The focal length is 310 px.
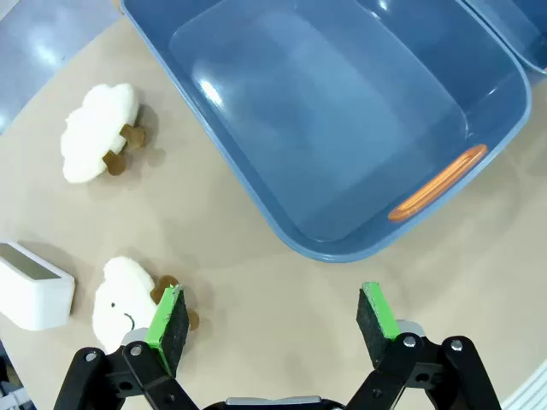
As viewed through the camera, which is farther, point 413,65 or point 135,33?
point 135,33

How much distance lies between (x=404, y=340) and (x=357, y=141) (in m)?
0.179

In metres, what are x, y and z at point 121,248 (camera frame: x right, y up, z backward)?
(-0.139, -0.035, -0.260)

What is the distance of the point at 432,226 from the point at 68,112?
0.388 m

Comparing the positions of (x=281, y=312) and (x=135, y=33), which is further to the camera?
(x=135, y=33)

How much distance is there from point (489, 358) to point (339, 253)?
209 mm

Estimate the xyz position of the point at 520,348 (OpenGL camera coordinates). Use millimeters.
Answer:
(239, -135, -207)

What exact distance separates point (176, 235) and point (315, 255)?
0.489 feet

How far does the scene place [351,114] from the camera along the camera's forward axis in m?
0.243

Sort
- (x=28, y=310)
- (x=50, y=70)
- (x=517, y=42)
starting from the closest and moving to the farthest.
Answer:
1. (x=28, y=310)
2. (x=517, y=42)
3. (x=50, y=70)

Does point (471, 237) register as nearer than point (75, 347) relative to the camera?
Yes

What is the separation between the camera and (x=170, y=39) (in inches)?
10.44

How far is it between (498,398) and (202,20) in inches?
19.00

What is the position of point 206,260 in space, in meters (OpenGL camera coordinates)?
(-0.055, -0.042, -0.250)

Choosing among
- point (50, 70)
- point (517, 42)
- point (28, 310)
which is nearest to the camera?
point (28, 310)

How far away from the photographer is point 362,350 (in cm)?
22.8

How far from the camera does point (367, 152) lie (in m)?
0.238

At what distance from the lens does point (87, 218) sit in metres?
0.268

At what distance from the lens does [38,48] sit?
1348 millimetres

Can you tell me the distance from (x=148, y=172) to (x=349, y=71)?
20.1cm

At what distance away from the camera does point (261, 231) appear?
248 mm

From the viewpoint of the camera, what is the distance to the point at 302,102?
249mm

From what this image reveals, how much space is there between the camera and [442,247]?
230 millimetres
